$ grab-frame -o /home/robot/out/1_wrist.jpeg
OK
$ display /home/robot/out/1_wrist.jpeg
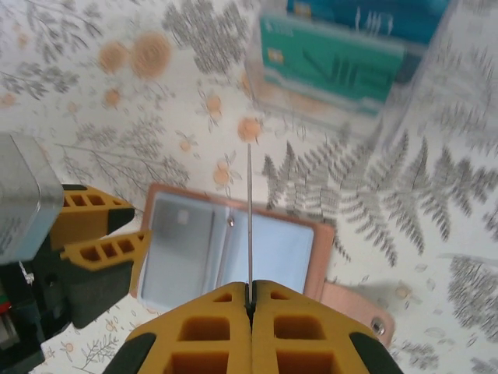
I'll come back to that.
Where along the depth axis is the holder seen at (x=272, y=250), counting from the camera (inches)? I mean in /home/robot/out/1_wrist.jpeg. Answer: 9.3
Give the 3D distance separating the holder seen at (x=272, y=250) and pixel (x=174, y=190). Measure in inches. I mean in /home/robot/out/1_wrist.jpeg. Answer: 3.8
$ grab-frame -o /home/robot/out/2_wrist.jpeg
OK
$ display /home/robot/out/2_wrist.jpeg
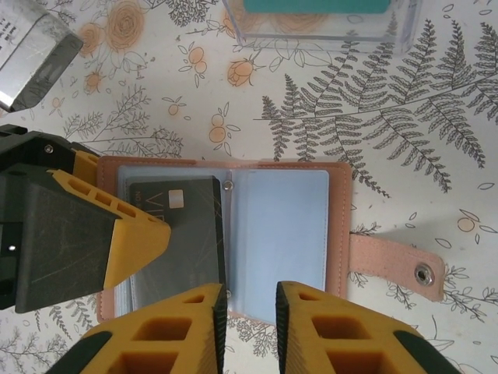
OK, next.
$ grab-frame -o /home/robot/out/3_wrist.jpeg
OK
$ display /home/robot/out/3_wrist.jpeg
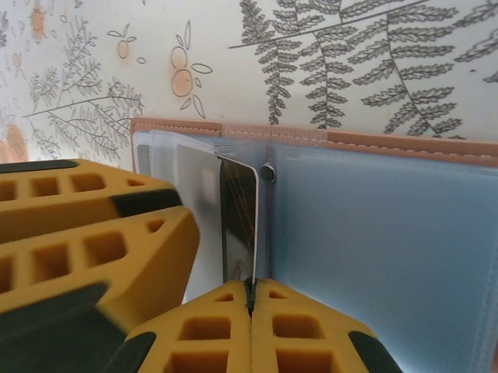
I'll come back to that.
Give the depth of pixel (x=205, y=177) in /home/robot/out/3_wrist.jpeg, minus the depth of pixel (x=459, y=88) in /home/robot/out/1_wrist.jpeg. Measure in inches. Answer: -2.9
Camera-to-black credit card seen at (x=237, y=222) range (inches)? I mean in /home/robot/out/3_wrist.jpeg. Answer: 4.3
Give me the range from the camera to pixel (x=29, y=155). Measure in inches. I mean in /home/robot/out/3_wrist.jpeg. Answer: 9.6
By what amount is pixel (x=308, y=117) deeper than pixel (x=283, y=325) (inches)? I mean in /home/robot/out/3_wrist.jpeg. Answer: 1.0
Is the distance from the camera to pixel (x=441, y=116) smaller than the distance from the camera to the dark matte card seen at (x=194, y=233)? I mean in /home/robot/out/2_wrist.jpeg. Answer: yes
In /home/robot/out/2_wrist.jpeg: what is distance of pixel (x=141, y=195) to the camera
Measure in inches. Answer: 7.2
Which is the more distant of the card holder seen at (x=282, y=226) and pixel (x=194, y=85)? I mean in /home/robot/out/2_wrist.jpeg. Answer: pixel (x=194, y=85)
